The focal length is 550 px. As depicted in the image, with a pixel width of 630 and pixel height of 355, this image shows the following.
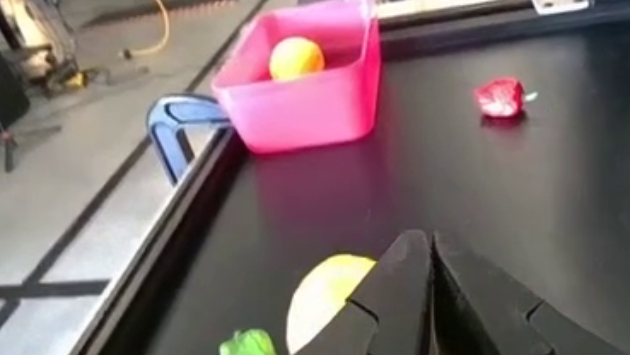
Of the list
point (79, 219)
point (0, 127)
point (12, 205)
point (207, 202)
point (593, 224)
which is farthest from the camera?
point (0, 127)

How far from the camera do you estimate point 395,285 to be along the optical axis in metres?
0.078

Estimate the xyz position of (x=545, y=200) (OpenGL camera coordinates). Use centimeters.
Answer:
(14.6, -1.5, -33.5)

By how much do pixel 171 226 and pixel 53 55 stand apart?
389.6 centimetres

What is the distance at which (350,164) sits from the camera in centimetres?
43.3

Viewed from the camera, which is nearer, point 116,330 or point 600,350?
point 600,350

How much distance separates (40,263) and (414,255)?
7.187 ft

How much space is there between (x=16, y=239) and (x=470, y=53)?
2152 millimetres

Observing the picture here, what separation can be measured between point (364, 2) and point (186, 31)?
3592 mm

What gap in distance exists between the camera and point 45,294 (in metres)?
1.884

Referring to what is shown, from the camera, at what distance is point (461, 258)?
8.9 cm

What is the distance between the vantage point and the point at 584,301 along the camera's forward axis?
0.266 metres

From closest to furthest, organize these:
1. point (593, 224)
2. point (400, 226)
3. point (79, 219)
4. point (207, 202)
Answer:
point (593, 224), point (400, 226), point (207, 202), point (79, 219)

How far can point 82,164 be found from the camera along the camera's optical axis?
2.631 m

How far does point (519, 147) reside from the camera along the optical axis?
15.24 inches

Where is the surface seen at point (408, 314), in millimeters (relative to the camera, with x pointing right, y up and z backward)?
(12, -17, -69)

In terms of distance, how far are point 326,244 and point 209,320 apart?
3.31 inches

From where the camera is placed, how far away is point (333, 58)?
60.0 centimetres

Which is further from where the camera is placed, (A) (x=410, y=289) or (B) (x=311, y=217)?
(B) (x=311, y=217)

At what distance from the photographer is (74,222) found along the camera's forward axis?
87.06 inches

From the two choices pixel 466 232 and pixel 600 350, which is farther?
pixel 466 232

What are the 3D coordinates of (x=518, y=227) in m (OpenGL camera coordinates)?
(0.123, -0.030, -0.322)
